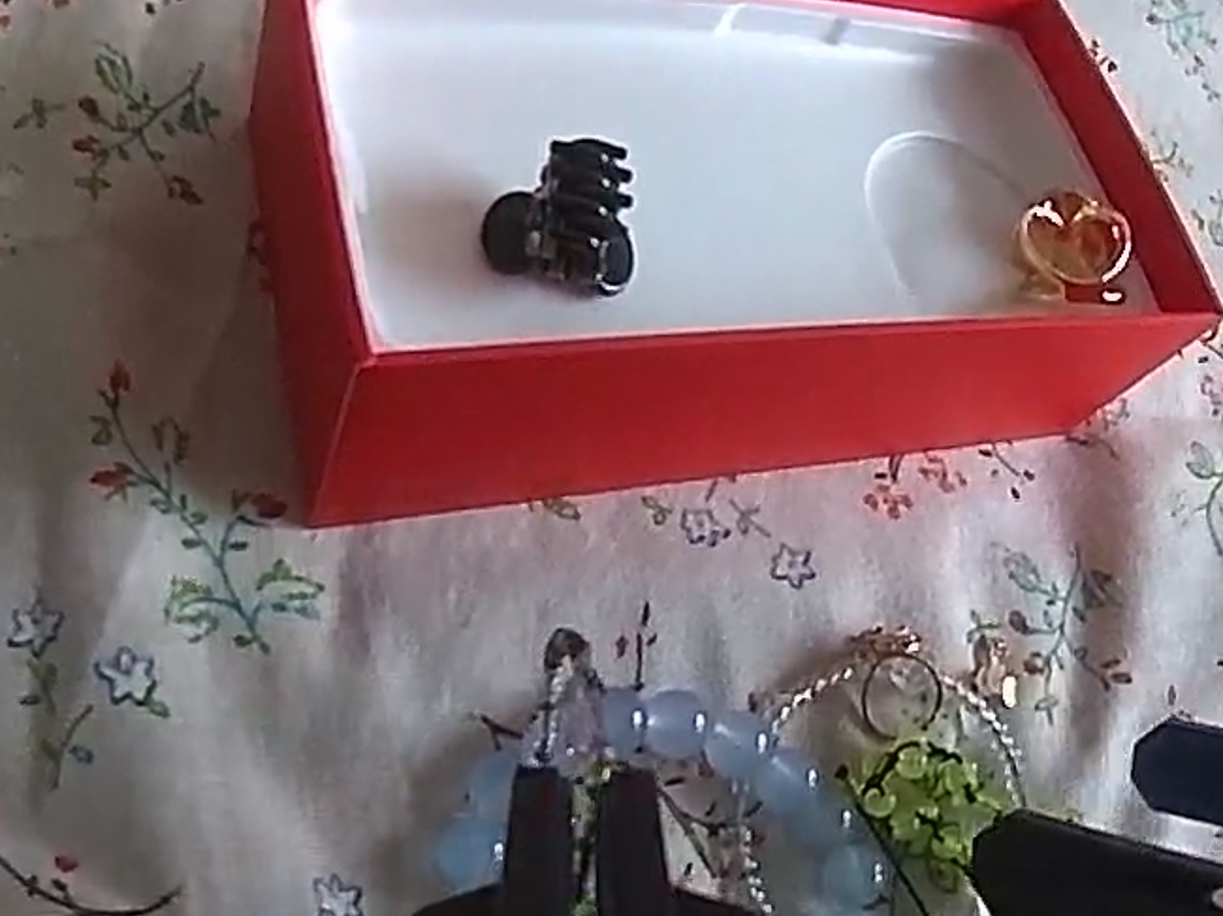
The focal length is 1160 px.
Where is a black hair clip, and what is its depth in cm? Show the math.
Pixel: (557, 228)
Edge pixels: (556, 142), (556, 283)
Size in the image = 283 - 142 = 141 px
True size ≈ 2.2 cm
Depth = focal length × true size / size in the image = 1160 × 2.2 / 141 = 18.1 cm
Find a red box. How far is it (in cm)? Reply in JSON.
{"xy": [463, 424], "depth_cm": 16.8}
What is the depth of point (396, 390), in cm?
15.3
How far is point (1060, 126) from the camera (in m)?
0.237
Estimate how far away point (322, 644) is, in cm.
18.4
